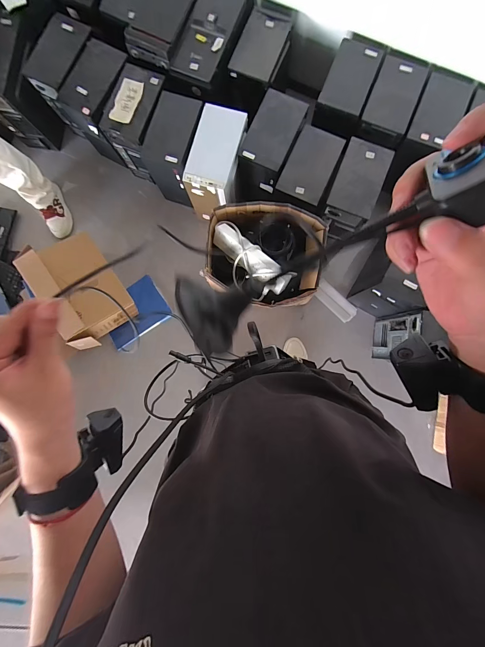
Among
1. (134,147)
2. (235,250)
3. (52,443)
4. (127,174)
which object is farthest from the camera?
(127,174)

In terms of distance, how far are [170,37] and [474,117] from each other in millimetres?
1433

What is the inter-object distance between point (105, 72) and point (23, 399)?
4.888ft

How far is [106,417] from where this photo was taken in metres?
0.326

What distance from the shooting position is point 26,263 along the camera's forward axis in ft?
3.911

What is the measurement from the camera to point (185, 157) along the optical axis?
1.158 metres

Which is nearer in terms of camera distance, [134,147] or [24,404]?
[24,404]

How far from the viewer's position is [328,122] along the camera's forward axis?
1190 mm

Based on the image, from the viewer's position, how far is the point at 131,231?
6.502 feet

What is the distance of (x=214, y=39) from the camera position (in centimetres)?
115.4

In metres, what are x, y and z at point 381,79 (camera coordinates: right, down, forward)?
(0.535, -0.939, 1.163)

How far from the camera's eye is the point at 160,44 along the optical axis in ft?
3.719

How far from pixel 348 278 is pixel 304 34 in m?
1.063

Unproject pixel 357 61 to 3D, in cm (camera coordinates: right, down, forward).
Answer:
(44.6, -101.7, 117.7)

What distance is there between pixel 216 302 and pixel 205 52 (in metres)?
1.389

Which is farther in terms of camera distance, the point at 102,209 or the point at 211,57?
the point at 102,209

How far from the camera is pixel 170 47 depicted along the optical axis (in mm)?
1138

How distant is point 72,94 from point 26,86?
29.3 centimetres

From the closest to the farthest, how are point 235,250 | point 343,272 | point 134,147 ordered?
point 235,250, point 134,147, point 343,272

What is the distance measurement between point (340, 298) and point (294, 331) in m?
0.267

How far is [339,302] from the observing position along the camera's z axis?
143.8cm

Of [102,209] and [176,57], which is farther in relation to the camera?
[102,209]

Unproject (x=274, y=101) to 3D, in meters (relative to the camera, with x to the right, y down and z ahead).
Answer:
(0.125, -0.869, 1.182)
